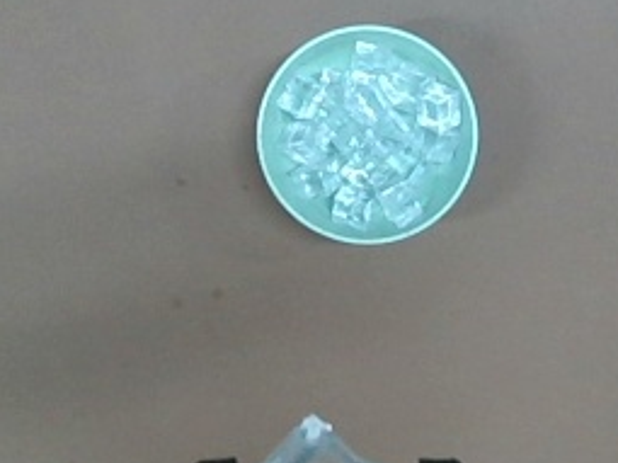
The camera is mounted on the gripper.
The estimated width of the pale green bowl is 13 cm.
